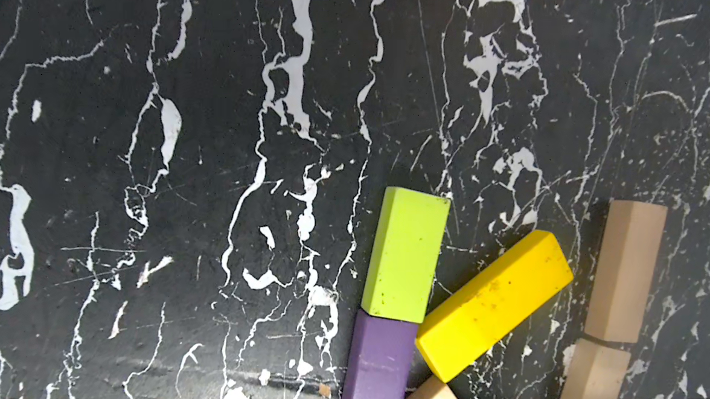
**Can I get the width of the lime-green rectangular block near x=411, y=225 (cm)? Just the number.**
3.2

**Where along the depth axis is the lime-green rectangular block near x=411, y=225, counting from the camera (cm)? Just the number.**
19.8

**Camera-to-yellow block near x=483, y=310 range (cm)? Just the number.**
21.3

**From the image, estimate how long the yellow block near x=483, y=310 really is. Use cm. Just the number.**
9.2

**Tell me the width of the yellow block near x=483, y=310 in the real world. Use cm. Just the number.**
3.3

